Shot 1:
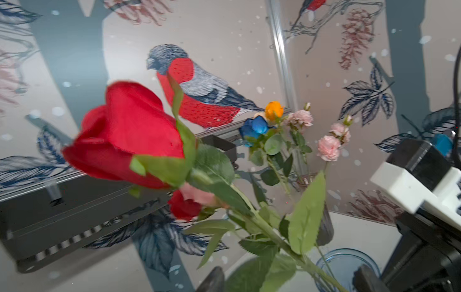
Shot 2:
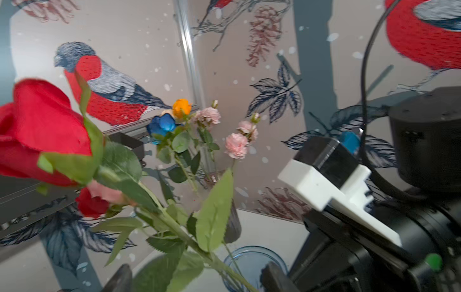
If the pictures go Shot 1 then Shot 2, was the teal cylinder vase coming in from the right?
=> yes
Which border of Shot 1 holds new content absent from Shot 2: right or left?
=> left
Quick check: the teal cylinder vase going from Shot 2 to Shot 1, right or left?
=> right
